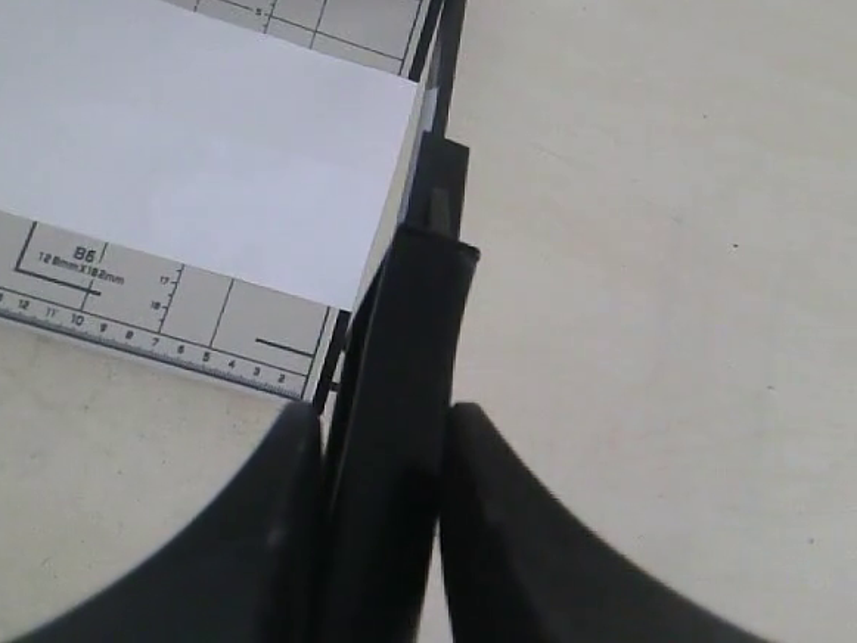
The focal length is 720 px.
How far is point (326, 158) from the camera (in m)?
0.305
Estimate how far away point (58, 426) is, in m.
0.308
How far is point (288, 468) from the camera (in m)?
0.089
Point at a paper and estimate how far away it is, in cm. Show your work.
Location: (84, 105)
Endpoints: (99, 237), (167, 6)
Size in pixels = √((167 - 99)² + (237 - 6)²) = 241 px
Real size ≈ 10.1 cm
Depth = focal length × real size / size in pixels = 720 × 10.1 / 241 = 30.2 cm
